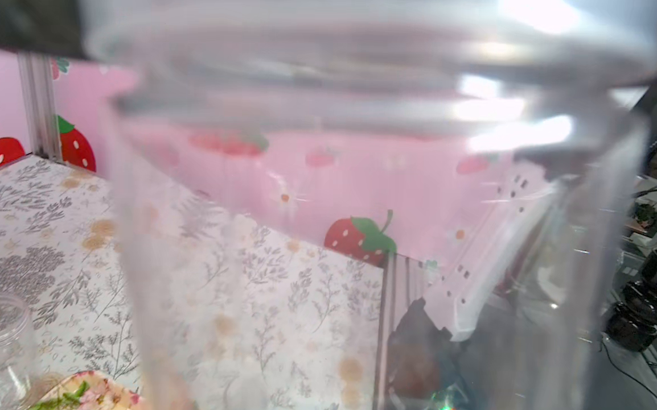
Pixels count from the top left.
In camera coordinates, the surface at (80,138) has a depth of 78.2 cm.
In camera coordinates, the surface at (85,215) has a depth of 66.2 cm.
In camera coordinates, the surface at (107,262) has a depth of 59.0 cm.
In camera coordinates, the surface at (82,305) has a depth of 52.2 cm.
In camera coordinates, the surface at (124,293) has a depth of 55.1 cm.
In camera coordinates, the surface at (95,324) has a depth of 50.3 cm.
